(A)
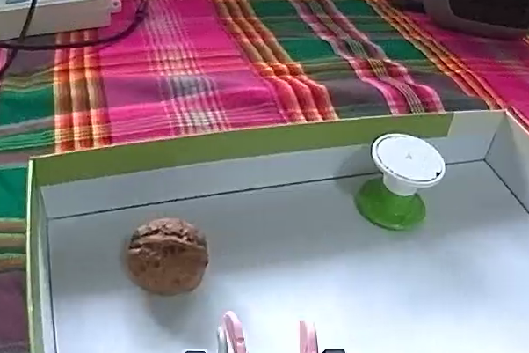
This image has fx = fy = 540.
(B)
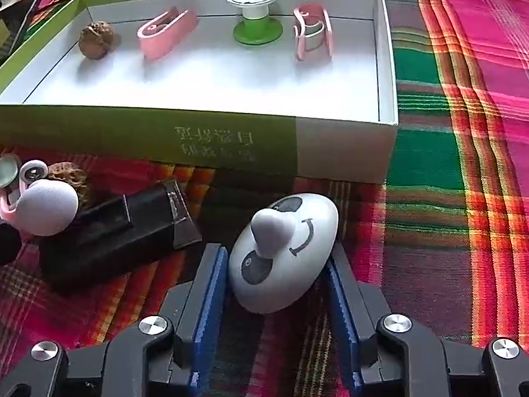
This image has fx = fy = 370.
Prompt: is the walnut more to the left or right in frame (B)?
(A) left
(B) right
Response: A

